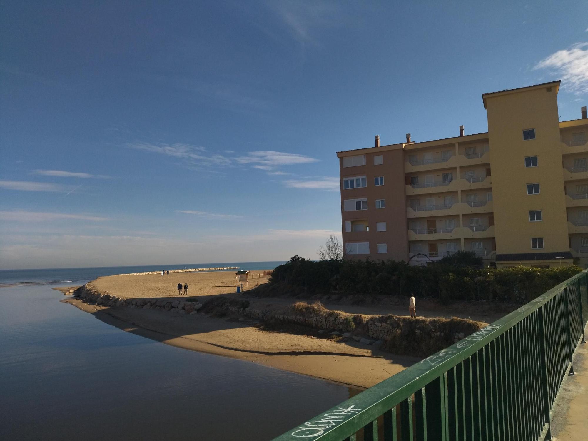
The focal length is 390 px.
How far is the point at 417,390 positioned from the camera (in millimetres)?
1812

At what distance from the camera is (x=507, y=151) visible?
1387 inches

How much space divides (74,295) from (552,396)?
210ft

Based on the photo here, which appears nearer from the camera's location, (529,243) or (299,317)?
(299,317)

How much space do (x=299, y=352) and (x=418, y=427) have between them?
17.8 metres

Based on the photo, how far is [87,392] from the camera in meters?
15.3

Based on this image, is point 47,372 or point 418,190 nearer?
point 47,372

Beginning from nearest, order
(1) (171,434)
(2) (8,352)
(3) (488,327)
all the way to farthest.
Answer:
(3) (488,327) → (1) (171,434) → (2) (8,352)

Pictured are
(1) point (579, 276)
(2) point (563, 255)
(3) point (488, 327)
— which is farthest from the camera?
(2) point (563, 255)

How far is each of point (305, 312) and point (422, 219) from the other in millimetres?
22508

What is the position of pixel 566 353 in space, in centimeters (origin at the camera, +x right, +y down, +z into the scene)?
(437, 214, 621)

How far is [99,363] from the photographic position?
64.1 ft

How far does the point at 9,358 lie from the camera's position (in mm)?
21125

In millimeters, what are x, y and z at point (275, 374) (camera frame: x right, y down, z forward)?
(-759, 6469, 16234)

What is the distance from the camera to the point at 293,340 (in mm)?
20875

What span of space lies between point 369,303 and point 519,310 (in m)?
22.7

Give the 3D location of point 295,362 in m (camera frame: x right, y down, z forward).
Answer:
(0.07, 6.44, 17.56)

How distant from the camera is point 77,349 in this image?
22.7 meters

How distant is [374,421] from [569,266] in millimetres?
24042

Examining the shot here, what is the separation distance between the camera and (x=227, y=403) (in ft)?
44.0

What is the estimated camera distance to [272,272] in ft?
120

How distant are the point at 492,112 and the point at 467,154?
505 cm
